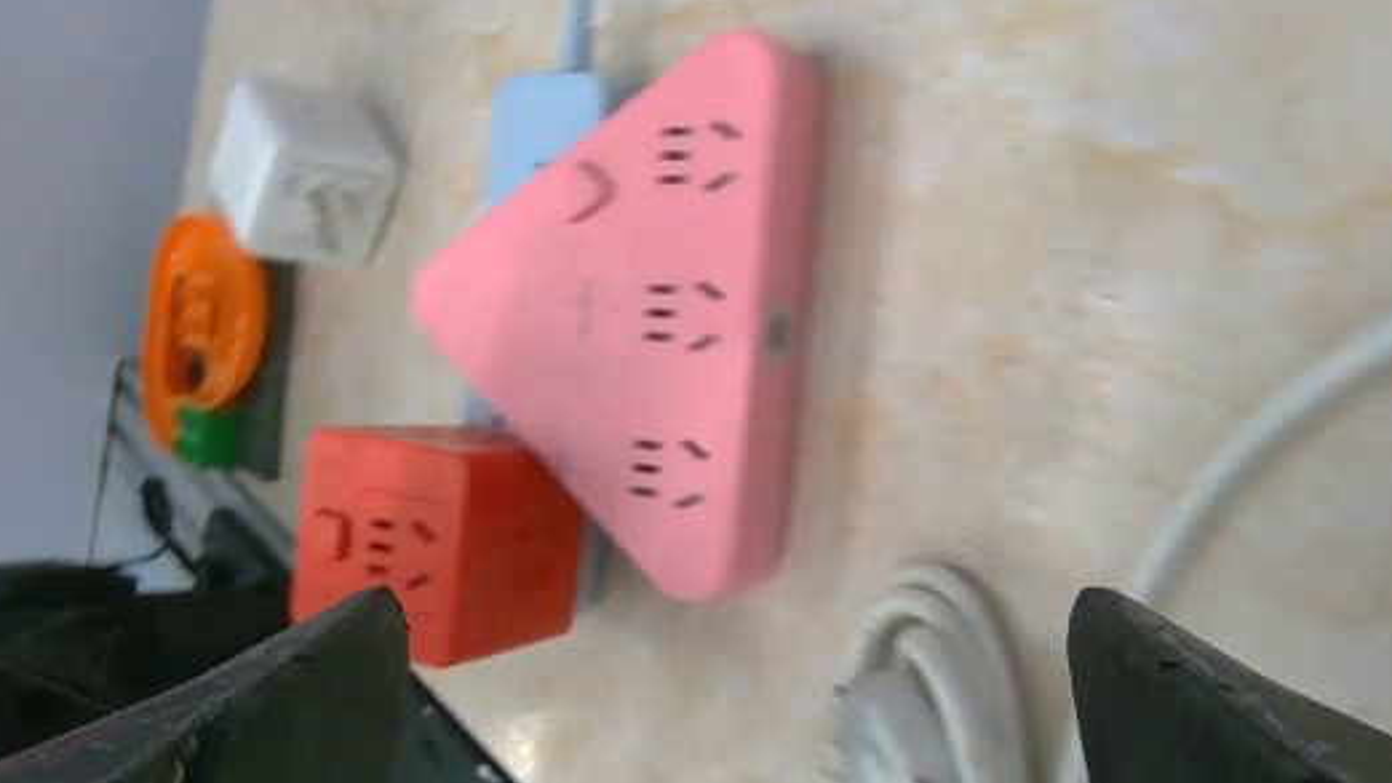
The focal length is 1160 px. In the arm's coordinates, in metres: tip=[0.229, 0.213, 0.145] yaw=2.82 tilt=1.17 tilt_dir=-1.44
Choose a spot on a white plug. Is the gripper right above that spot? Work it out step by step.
White plug: at (308, 172)
Spot straight below the gripper: (1197, 596)
Gap right in the picture ≈ -0.339 m
Gap up in the picture ≈ 0.163 m
Picture right, in the arm's axes = (cos(yaw), sin(yaw)) = (cos(2.82), sin(2.82)) = (-0.949, 0.316)
Picture up, in the arm's axes = (-sin(yaw), cos(yaw)) = (-0.316, -0.949)
Move = gap right * picture right + gap up * picture up = -0.339 * (-0.949, 0.316) + 0.163 * (-0.316, -0.949) = (0.270, -0.262) m
Goal = tip + move = (0.229, 0.213) + (0.270, -0.262) = (0.499, -0.049) m
Length of the move = sqrt(0.270^2 + (-0.262)^2) = 0.376 m
Lined up (within 0.02 m)? 0.376 >= 0.02, so no
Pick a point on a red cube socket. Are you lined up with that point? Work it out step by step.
Red cube socket: at (442, 519)
Spot straight below the gripper: (1197, 596)
Gap right in the picture ≈ -0.170 m
Gap up in the picture ≈ 0.018 m
Picture right, in the arm's axes = (cos(yaw), sin(yaw)) = (cos(2.82), sin(2.82)) = (-0.949, 0.316)
Picture up, in the arm's axes = (-sin(yaw), cos(yaw)) = (-0.316, -0.949)
Move = gap right * picture right + gap up * picture up = -0.170 * (-0.949, 0.316) + 0.018 * (-0.316, -0.949) = (0.156, -0.071) m
Goal = tip + move = (0.229, 0.213) + (0.156, -0.071) = (0.385, 0.142) m
Length of the move = sqrt(0.156^2 + (-0.071)^2) = 0.171 m
Lined up (within 0.02 m)? 0.171 >= 0.02, so no
